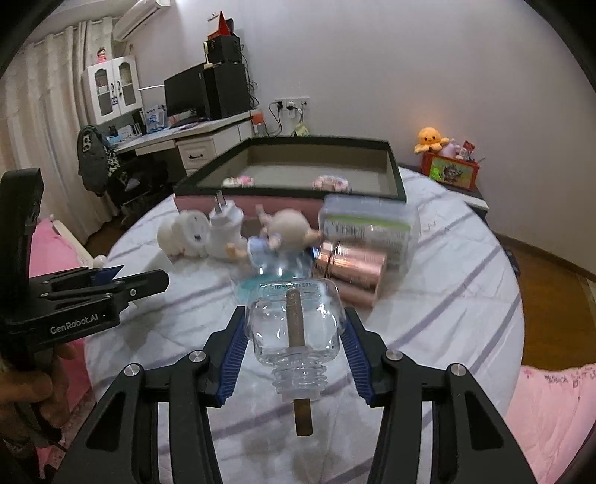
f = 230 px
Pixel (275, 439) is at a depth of 0.105 meters.
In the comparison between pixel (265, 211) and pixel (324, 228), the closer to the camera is pixel (324, 228).
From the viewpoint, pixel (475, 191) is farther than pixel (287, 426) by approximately 0.844 meters.
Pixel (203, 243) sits 0.233 meters from the camera.
